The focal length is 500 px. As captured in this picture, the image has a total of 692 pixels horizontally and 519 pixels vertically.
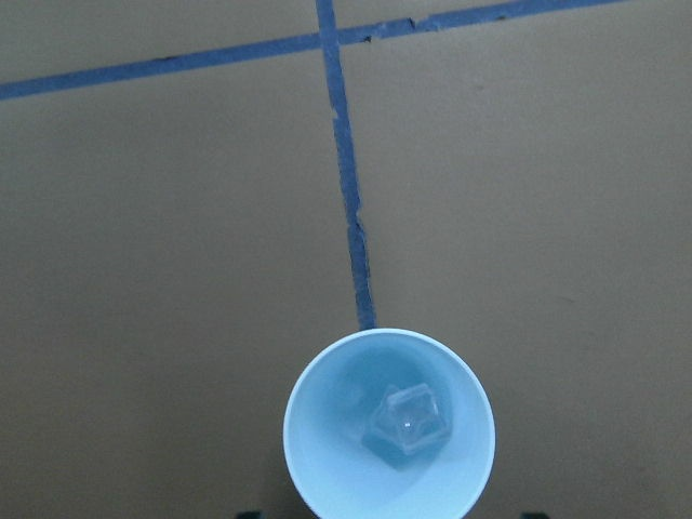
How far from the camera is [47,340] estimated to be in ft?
0.91

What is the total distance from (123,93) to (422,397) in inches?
9.35

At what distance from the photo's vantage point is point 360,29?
28.5 cm

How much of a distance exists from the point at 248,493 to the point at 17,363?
0.482ft

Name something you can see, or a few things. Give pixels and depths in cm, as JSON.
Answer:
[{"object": "cup", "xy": [389, 426], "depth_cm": 25.0}]

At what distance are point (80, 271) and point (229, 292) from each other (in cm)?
8.6

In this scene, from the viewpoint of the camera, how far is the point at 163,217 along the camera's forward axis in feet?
0.92

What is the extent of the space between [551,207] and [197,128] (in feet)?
0.66

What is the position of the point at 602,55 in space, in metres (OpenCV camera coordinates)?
(0.141, -0.112, 0.276)

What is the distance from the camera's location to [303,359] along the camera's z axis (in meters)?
0.27

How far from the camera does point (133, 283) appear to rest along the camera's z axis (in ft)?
0.91

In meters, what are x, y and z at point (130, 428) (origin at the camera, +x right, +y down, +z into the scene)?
(-0.117, 0.092, 0.270)

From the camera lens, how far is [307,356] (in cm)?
26.9

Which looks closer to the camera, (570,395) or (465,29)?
(570,395)

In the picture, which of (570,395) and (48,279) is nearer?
(570,395)

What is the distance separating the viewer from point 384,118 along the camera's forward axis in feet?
0.92

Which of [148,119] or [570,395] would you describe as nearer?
[570,395]

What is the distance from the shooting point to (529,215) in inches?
10.62
